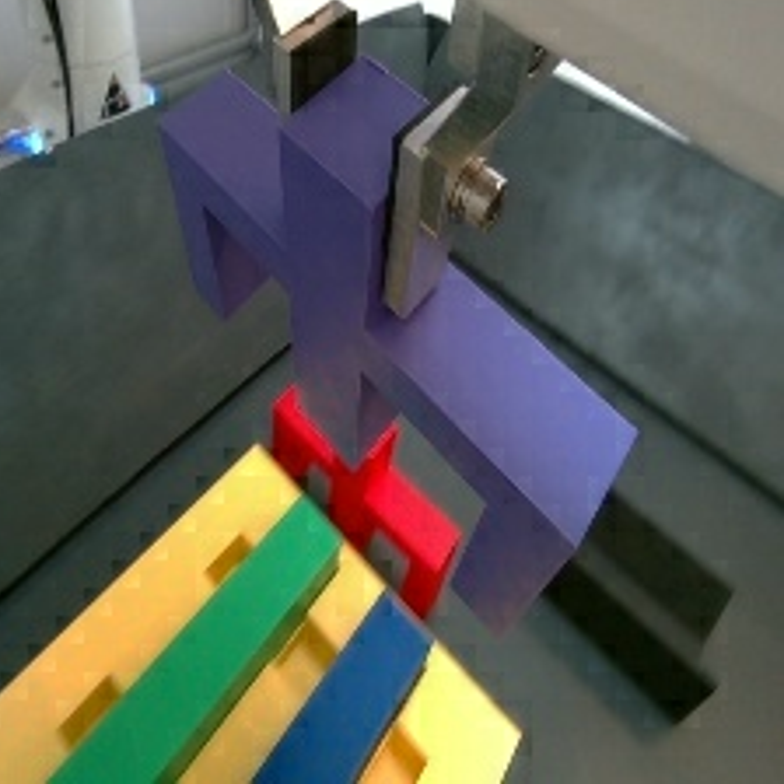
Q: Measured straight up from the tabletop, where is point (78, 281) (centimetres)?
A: 10.2
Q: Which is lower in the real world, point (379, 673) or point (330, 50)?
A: point (379, 673)
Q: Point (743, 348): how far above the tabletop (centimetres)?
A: 6.1
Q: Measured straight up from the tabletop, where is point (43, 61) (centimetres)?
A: 13.1
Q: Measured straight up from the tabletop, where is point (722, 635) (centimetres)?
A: 0.0
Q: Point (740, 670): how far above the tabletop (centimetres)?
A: 0.0
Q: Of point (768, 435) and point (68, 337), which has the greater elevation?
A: point (68, 337)
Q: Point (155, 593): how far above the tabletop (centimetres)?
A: 5.3
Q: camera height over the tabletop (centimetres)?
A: 39.1
